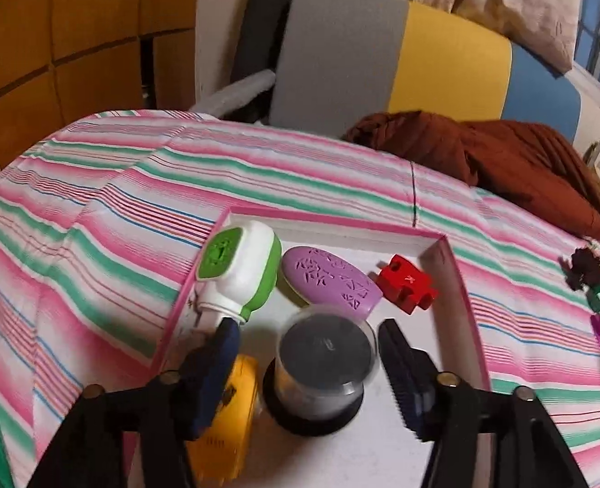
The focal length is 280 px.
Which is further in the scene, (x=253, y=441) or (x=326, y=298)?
(x=326, y=298)

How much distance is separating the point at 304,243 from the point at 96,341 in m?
0.19

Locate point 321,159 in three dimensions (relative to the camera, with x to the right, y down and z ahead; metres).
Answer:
(0.028, -0.109, 0.349)

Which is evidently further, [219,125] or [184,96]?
[184,96]

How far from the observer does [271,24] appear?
774mm

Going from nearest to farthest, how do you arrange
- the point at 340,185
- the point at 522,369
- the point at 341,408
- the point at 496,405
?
the point at 496,405 → the point at 341,408 → the point at 522,369 → the point at 340,185

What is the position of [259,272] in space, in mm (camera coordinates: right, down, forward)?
(-23, 16, 161)

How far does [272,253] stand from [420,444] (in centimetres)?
15.0

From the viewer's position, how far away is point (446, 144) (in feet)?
1.18

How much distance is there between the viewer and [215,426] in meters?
0.10

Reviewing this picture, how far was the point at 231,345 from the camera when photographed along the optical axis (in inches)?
3.83

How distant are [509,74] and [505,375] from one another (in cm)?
94.8

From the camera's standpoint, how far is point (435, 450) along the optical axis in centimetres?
4.7

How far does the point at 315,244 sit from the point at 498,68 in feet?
3.02

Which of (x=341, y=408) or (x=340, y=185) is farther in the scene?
(x=340, y=185)

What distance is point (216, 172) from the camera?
0.31 metres

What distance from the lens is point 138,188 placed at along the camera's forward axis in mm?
278

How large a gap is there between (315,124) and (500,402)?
92.4 centimetres

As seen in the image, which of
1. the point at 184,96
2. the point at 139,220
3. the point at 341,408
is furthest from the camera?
the point at 184,96

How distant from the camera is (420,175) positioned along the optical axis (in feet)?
1.15

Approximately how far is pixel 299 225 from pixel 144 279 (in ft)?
0.44

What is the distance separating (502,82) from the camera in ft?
2.02

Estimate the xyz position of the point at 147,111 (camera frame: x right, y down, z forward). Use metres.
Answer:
(-0.320, -0.276, 0.476)
